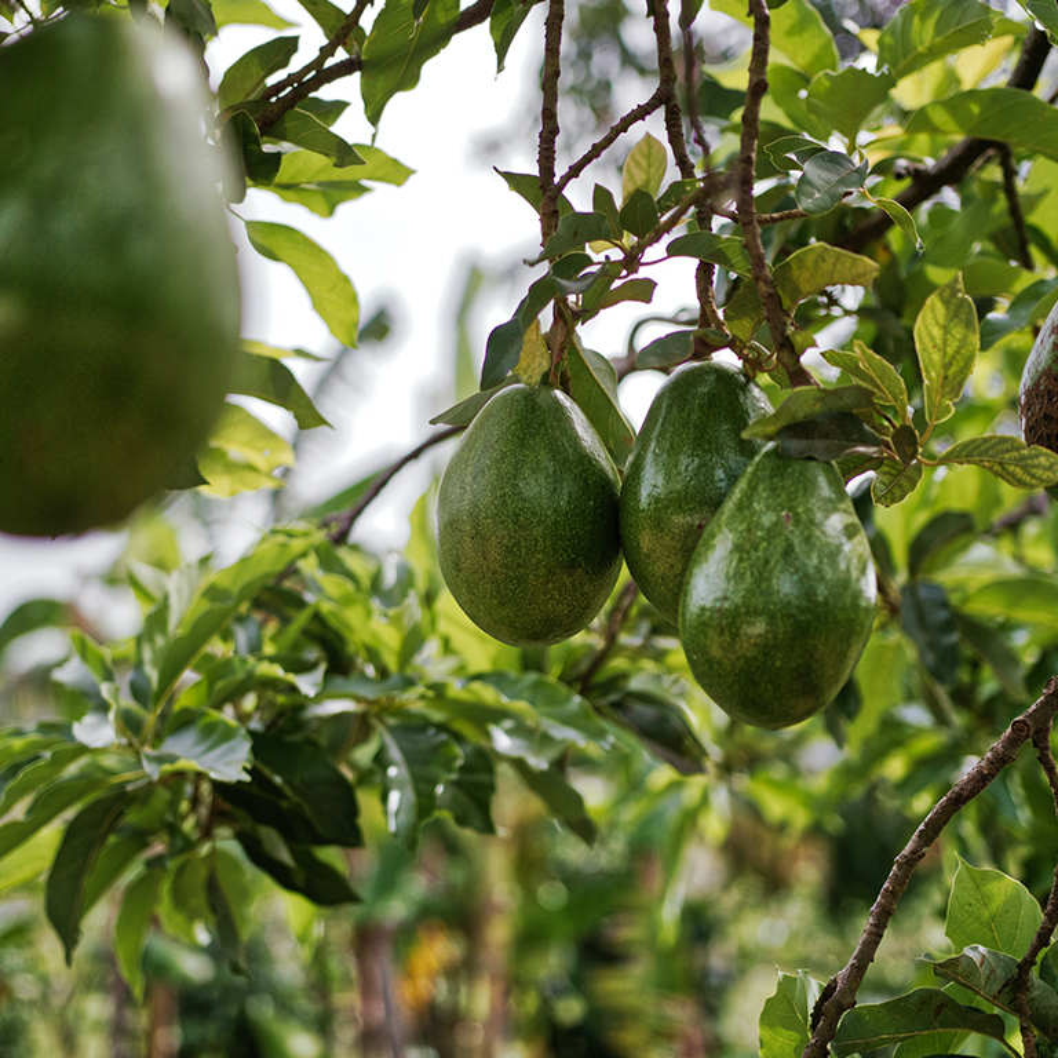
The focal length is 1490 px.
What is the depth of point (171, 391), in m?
0.614
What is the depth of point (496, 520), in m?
0.815
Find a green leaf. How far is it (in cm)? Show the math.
Position in the image: (80, 864)
Edge pixels: (66, 963), (108, 794)
Size in the image = sqrt((108 - 66)**2 + (963 - 794)**2) = 174 px
Physical size ~ 12.2 cm
Depth = focal length * physical size / size in the image = 1490 * 12.2 / 174 = 104.5 cm
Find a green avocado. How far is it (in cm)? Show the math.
Position in the image: (779, 594)
Edge pixels: (759, 726), (801, 459)
Size in the image = sqrt((801 - 759)**2 + (726 - 459)**2) = 270 px
Physical size ~ 13.4 cm
Depth = focal length * physical size / size in the image = 1490 * 13.4 / 270 = 73.9 cm
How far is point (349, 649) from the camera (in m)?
1.249
